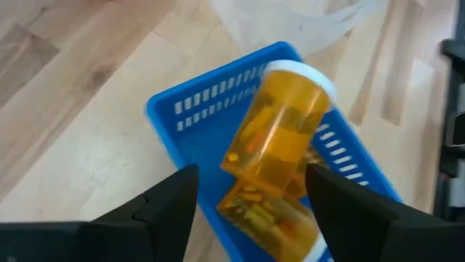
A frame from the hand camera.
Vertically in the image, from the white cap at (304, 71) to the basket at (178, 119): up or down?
Down.
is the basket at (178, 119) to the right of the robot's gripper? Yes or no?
No.
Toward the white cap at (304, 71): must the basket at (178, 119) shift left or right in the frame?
Right.
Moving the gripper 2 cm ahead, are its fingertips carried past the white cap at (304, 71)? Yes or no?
No.
